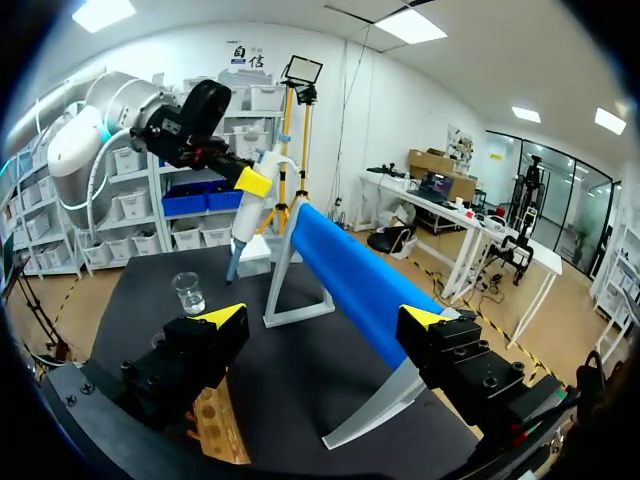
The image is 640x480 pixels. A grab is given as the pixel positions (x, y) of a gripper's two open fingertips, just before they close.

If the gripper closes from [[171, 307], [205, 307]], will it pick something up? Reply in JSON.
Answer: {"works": false, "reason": "misses"}

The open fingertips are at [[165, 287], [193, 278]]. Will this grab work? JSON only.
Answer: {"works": false, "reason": "slips"}

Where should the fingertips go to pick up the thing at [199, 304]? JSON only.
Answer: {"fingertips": [[172, 295], [204, 284]]}

